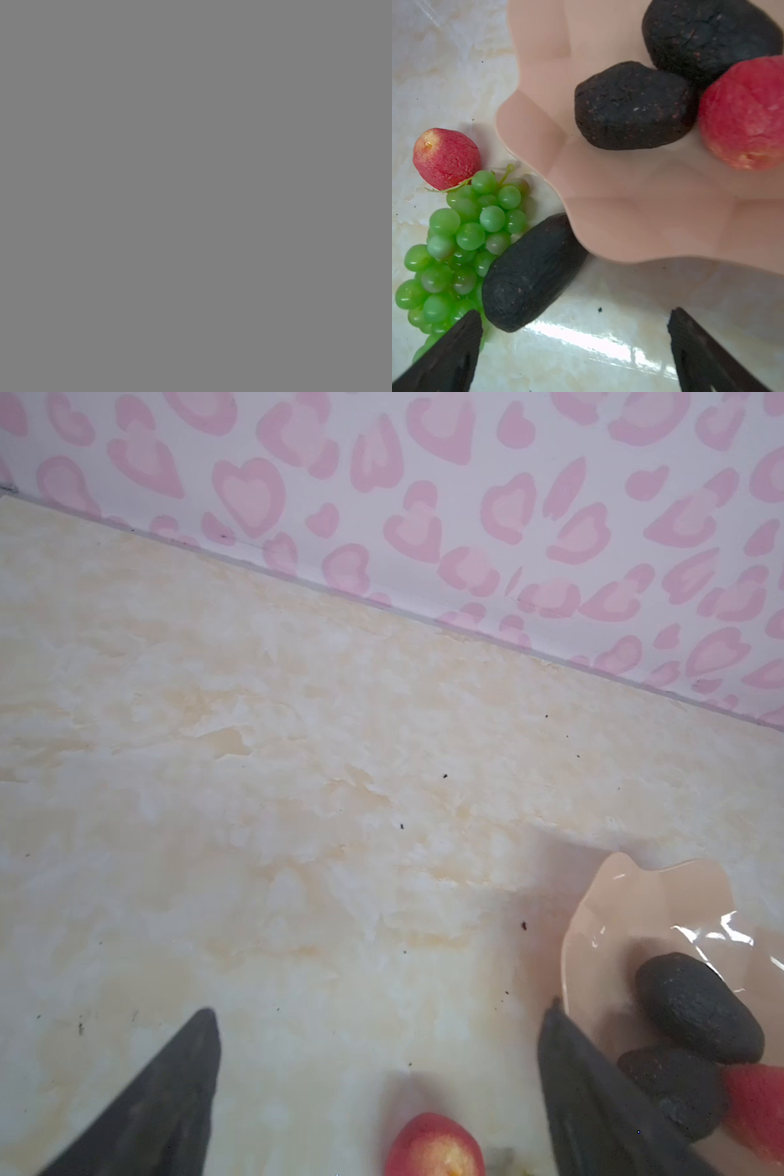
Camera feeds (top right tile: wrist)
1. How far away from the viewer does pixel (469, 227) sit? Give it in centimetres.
14.8 centimeters
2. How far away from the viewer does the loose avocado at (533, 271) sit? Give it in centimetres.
14.1 centimeters
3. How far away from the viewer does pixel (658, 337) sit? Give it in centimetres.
16.4 centimeters
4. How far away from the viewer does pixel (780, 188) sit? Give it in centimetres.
13.5 centimeters
